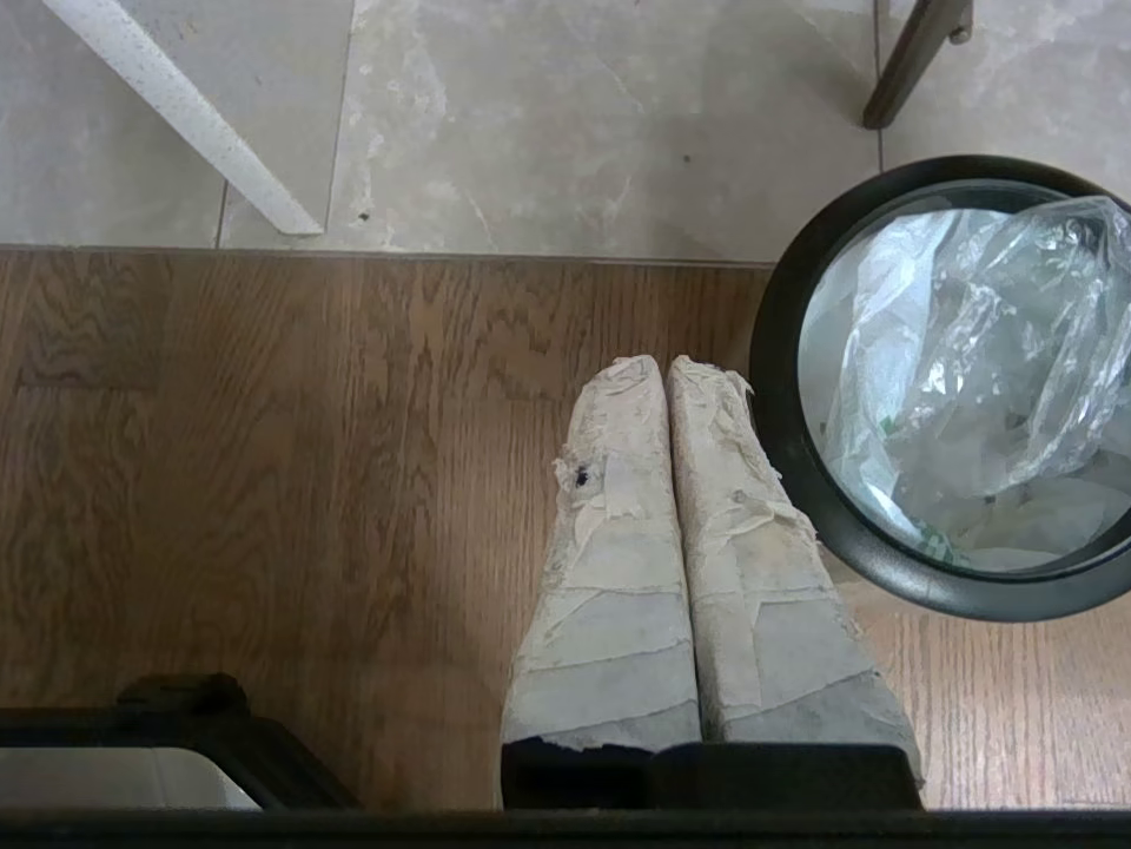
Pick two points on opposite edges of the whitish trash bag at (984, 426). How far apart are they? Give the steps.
Real size ~ 16.4 cm
Opposite edges: (969, 210), (994, 568)
Size in pixels = sqrt((994 - 969)**2 + (568 - 210)**2) = 359 px
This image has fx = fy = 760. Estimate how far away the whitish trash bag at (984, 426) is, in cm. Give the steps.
Distance = focal length * real size / size in pixels = 760 * 16.4 / 359 = 34.7 cm
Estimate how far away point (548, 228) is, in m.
0.696
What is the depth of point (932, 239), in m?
0.345
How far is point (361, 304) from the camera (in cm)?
68.9
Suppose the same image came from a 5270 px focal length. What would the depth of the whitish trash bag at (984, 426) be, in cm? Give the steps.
Distance = focal length * real size / size in pixels = 5270 * 16.4 / 359 = 240.7 cm
